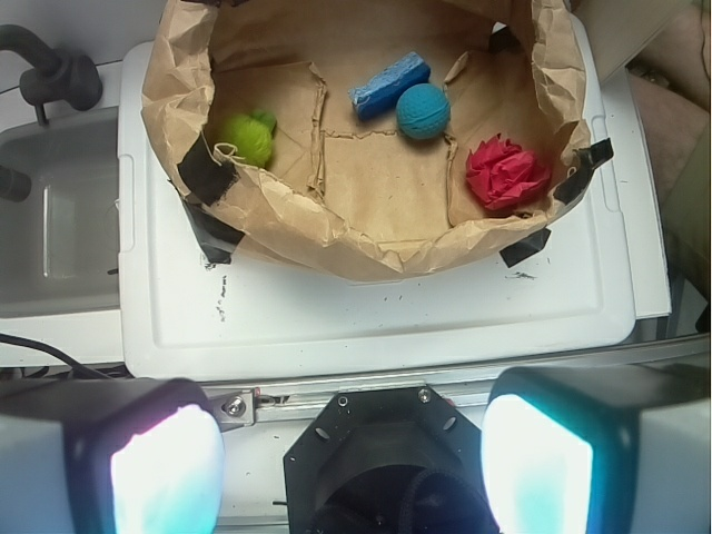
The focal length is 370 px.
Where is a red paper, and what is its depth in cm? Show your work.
Pixel: (506, 174)
Edges: (477, 148), (531, 202)
Apparent size = √((531 − 477)² + (202 − 148)²) = 76 px
Actual size ≈ 5.5 cm
Depth = focal length × actual size ÷ apparent size = 370 × 5.5 ÷ 76 = 26.8 cm
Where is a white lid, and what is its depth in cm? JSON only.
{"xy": [367, 317], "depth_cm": 28.9}
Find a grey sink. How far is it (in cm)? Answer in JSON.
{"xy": [57, 211], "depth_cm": 32.5}
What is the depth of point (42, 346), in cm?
30.0
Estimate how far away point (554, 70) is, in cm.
19.6
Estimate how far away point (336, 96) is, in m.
0.306
